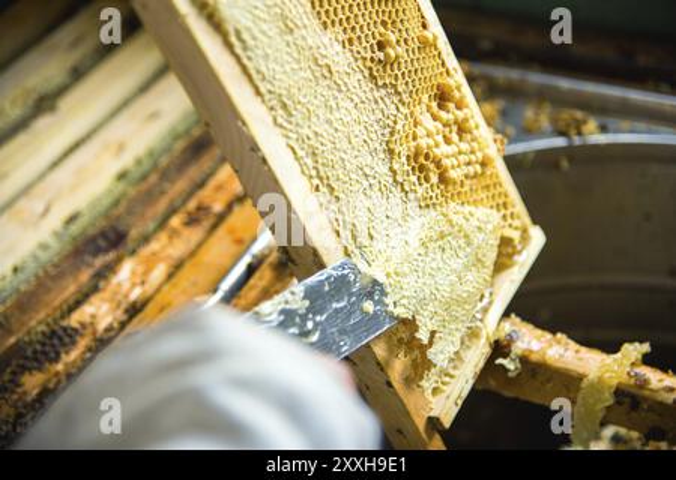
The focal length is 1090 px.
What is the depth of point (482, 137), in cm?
76.0
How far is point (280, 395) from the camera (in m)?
0.491
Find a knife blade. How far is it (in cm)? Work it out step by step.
Position in the image: (317, 305)
Edge pixels: (220, 284), (395, 323)
Span in the image = √((395 - 220)² + (323 - 284)²) = 179 px
Real span ≈ 10.6 cm
Distance from the camera = focal length × real span / span in the image = 1090 × 10.6 / 179 = 64.5 cm
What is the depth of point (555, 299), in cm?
111.6
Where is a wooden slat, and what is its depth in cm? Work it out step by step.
Position in the image: (484, 336)
Edge pixels: (439, 426), (540, 228)
Span in the image = √((540 - 439)² + (426 - 228)²) = 222 px
Real span ≈ 15.4 cm
Distance from the camera = focal length × real span / span in the image = 1090 × 15.4 / 222 = 75.6 cm
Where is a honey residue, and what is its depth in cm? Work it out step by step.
Position in the image: (601, 392)
Edge pixels: (573, 443), (631, 344)
Span in the image = √((631 - 573)² + (443 - 344)²) = 115 px
Real span ≈ 8.1 cm
Distance from the camera = focal length × real span / span in the image = 1090 × 8.1 / 115 = 76.8 cm
